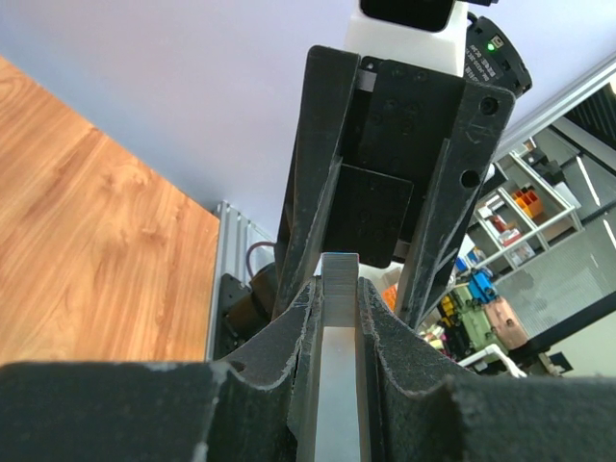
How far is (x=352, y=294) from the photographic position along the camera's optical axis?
139 mm

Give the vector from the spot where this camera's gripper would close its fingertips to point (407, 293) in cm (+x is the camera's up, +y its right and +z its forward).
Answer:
(-0.4, 2.6, 0.2)

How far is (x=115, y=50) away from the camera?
2.218ft

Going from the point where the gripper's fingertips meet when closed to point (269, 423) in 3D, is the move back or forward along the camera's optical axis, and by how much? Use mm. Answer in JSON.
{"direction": "back", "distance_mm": 99}

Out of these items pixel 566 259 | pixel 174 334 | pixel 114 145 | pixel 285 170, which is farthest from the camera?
pixel 566 259

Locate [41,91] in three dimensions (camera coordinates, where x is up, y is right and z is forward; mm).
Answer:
(204, -389, 642)

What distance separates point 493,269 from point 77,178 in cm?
469.0

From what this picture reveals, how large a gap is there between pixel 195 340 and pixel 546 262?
15.268 feet

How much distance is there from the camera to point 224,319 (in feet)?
2.07

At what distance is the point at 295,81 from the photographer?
0.74 meters

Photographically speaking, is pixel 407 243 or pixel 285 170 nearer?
pixel 407 243

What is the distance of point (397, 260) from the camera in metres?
0.21

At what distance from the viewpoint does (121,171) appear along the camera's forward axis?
672mm

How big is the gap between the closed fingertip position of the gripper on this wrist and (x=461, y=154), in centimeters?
7.5

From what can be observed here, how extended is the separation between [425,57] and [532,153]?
5484 millimetres

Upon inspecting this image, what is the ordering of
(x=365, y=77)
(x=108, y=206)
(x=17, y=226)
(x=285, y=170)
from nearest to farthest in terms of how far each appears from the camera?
(x=365, y=77) < (x=17, y=226) < (x=108, y=206) < (x=285, y=170)

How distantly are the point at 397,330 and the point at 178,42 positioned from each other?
0.70 metres

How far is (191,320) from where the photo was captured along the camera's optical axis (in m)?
0.59

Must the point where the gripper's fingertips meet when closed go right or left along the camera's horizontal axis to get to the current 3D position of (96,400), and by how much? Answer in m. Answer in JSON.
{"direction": "left", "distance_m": 0.027}

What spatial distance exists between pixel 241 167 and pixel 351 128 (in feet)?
2.17

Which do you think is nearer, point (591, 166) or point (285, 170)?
point (285, 170)

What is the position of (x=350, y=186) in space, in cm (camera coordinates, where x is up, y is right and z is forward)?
(2.2, 2.1, 20.2)

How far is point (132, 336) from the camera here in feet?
1.63

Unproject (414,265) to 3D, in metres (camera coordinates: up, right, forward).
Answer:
(-0.013, 0.041, 0.156)

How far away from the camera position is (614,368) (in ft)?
12.10

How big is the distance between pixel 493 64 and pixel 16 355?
45.2cm

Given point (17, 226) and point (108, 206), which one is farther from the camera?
point (108, 206)
